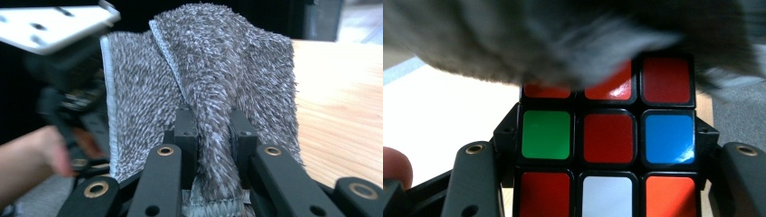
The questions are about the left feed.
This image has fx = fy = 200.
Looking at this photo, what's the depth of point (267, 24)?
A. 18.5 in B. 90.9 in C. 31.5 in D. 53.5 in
D
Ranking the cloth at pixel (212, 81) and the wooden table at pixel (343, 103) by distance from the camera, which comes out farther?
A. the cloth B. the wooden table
B
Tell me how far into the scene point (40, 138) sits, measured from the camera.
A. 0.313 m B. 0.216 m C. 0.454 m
B
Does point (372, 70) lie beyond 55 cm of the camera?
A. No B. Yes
A
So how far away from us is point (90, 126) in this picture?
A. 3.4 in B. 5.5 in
B
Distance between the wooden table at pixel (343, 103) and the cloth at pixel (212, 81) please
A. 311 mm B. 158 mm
A
